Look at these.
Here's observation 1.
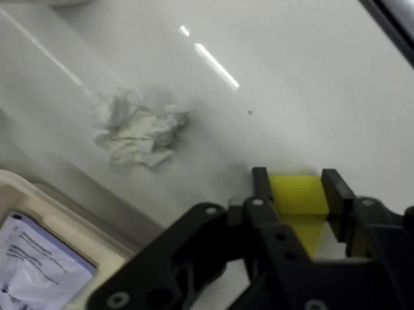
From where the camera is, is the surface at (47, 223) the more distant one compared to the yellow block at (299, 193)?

Yes

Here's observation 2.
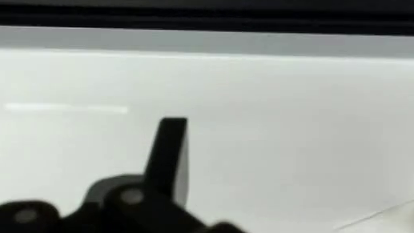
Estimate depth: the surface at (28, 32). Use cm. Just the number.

38.7

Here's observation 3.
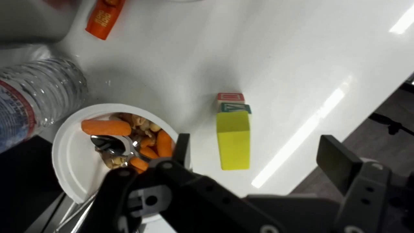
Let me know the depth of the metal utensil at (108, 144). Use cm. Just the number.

27.9

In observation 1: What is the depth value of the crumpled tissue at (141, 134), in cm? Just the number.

16.8

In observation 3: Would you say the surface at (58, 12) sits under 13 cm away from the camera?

No

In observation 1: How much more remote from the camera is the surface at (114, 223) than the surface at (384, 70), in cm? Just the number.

5.5

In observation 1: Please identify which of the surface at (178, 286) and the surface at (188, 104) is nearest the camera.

surface at (178, 286)

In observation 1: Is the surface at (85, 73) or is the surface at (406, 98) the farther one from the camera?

surface at (85, 73)

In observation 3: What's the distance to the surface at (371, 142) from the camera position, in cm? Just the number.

122.4

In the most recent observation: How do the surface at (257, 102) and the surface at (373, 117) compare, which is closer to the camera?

surface at (257, 102)

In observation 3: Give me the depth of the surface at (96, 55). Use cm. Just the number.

27.4

